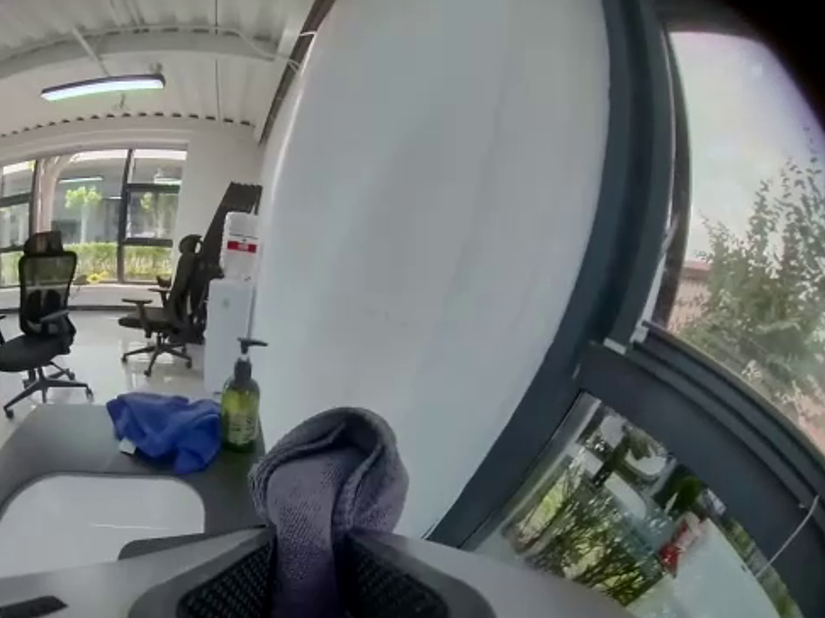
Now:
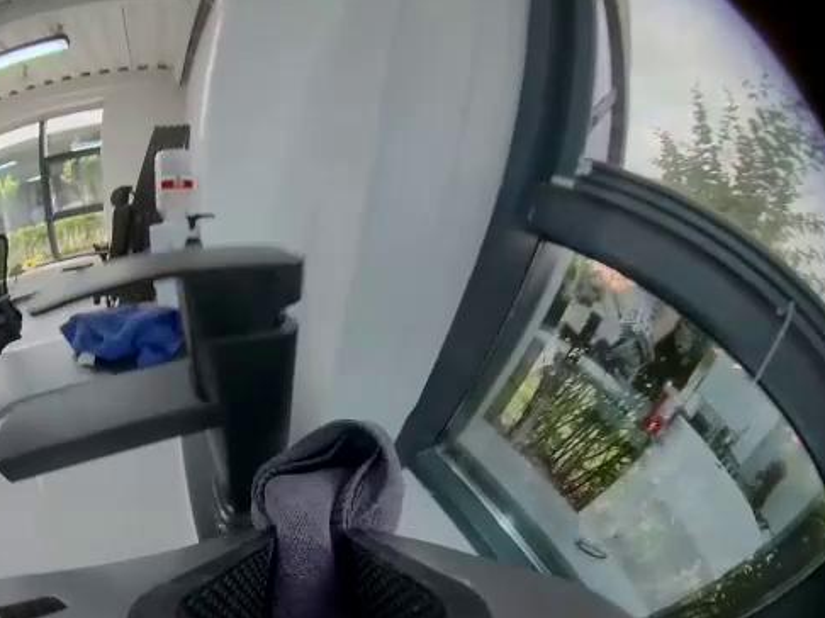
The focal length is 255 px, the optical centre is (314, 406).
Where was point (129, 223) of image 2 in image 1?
[193, 269]
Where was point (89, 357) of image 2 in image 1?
[130, 445]
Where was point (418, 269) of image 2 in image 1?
[456, 425]
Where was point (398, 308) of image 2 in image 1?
[430, 458]
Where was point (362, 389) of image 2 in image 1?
hidden
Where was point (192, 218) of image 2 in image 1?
[245, 338]
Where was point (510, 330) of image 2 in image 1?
[542, 463]
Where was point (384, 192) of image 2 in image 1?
[434, 366]
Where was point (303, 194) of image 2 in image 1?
[354, 328]
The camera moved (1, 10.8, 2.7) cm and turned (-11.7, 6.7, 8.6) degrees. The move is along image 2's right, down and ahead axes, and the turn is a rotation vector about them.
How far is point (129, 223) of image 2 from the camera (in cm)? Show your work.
In image 1: (193, 269)
Lens distortion: too large to triangulate
Depth by eye: about 143.9 cm
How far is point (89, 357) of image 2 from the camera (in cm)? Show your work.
In image 1: (130, 445)
Lens distortion: too large to triangulate
Depth by eye: about 29.7 cm
